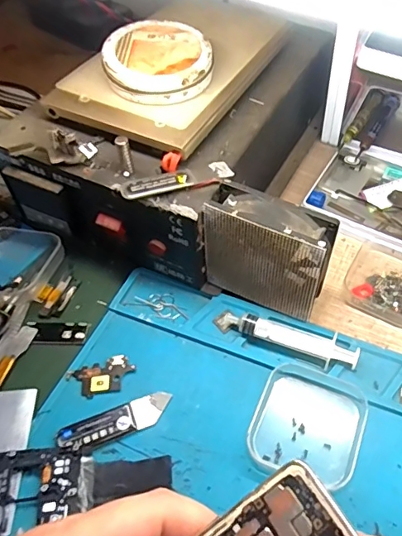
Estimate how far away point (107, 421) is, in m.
0.282
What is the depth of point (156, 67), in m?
0.317
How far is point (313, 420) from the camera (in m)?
0.280
